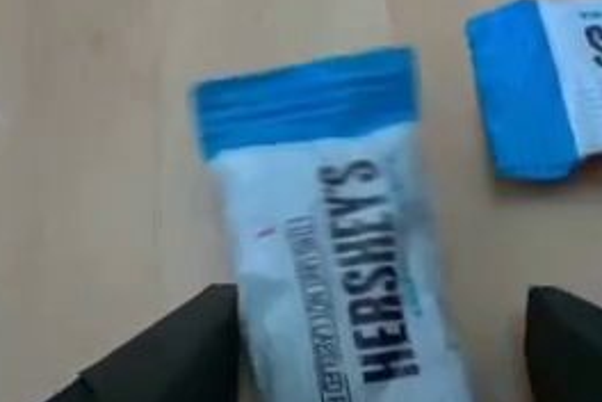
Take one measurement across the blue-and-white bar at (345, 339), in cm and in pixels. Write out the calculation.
Physical size ≈ 2.5 cm
Endpoints: (253, 358), (443, 321)
Apparent size = sqrt((443 - 253)^2 + (358 - 321)^2) = 194 px
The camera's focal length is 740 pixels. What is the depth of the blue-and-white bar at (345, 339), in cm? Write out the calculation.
Distance from the camera = focal length * physical size / apparent size = 740 * 2.5 / 194 = 9.5 cm
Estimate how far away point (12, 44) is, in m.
0.13
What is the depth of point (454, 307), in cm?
11.1
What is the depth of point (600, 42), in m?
0.12
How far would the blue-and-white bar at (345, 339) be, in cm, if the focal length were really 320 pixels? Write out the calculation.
Distance from the camera = focal length * physical size / apparent size = 320 * 2.5 / 194 = 4.1 cm
